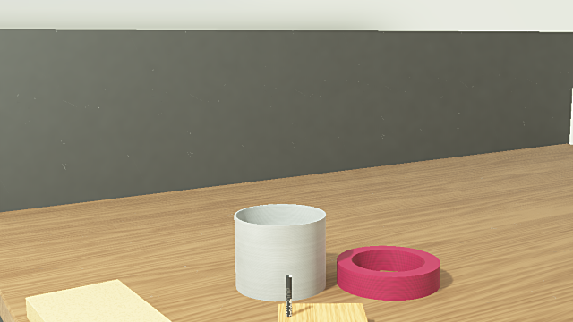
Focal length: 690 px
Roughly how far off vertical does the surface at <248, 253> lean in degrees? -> 0
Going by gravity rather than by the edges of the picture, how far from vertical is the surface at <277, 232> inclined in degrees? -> 0
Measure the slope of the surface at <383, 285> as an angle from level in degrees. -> 90
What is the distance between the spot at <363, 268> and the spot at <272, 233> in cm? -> 10
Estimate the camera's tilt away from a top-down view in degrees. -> 81
